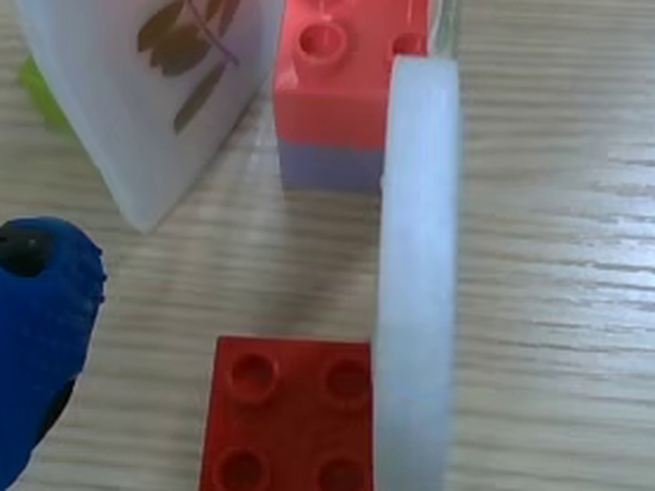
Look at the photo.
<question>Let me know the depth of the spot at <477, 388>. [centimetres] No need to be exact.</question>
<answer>It's 18 cm away.</answer>
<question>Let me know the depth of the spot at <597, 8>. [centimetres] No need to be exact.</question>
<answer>It's 21 cm away.</answer>
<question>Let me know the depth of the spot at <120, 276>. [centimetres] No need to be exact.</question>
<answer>It's 19 cm away.</answer>
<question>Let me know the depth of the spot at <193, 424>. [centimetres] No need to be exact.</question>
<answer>It's 18 cm away.</answer>
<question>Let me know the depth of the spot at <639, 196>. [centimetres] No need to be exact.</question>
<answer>It's 20 cm away.</answer>
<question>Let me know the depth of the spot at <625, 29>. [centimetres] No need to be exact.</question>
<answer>It's 21 cm away.</answer>
